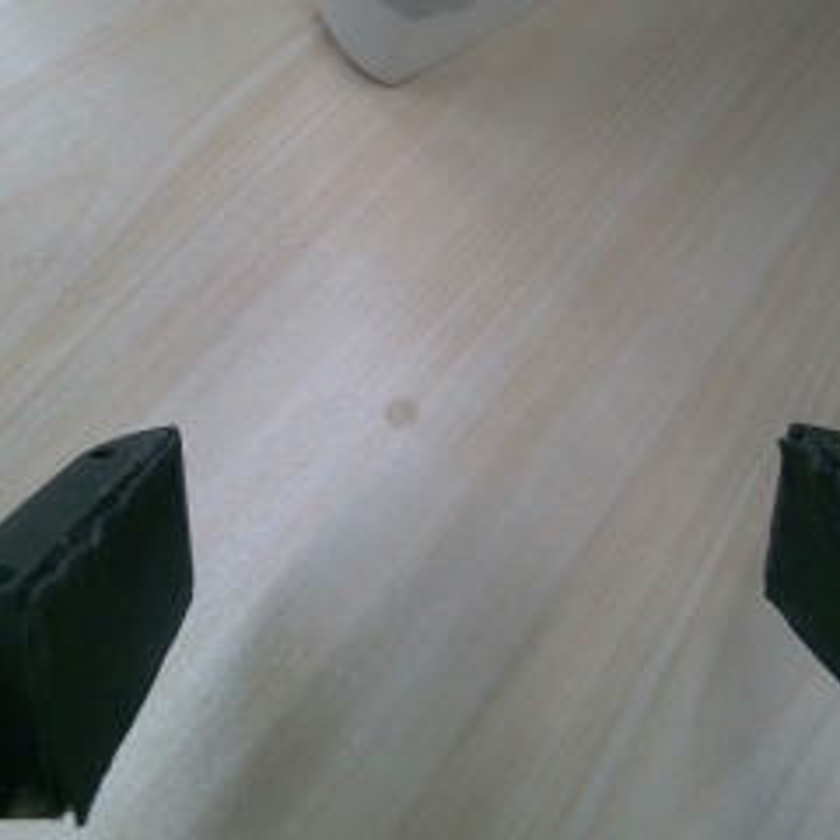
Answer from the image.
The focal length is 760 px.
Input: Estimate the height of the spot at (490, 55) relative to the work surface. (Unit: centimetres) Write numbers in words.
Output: zero centimetres
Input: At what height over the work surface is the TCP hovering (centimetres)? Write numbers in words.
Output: three centimetres
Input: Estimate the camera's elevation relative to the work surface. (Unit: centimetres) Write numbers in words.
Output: thirteen centimetres
